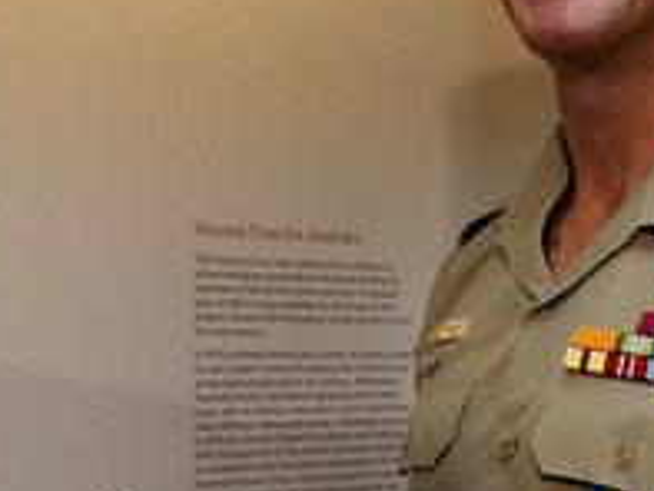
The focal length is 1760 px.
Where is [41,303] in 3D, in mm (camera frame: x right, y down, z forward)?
(-345, 70, 2115)

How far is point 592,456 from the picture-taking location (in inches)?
59.3

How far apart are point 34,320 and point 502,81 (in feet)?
3.15

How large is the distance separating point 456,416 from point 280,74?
0.84 meters

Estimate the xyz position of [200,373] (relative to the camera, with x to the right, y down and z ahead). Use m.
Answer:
(-0.16, 0.17, 2.29)

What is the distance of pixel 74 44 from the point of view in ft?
7.12

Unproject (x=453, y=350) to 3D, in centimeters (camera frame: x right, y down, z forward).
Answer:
(13, 11, 181)

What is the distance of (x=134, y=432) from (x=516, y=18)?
2.69 ft

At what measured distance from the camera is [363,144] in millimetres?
2534

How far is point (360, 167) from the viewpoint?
2.53m

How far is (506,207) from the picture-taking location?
1886 mm

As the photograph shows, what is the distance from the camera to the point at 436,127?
8.67ft

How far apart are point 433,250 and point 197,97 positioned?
0.48 meters

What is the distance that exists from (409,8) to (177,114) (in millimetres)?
480

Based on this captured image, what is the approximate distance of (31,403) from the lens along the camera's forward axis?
2.10 meters

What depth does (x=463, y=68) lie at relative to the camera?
2.69 metres

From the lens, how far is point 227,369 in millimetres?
2322

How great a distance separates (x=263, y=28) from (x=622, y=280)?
95cm
